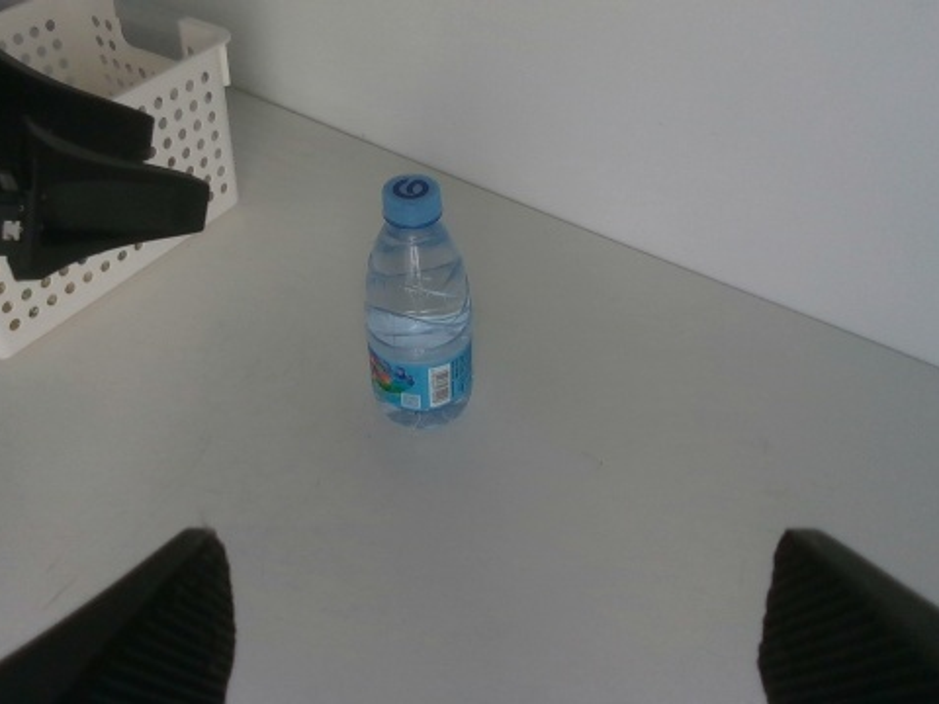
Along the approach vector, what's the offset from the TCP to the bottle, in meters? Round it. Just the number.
0.36
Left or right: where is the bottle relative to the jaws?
left
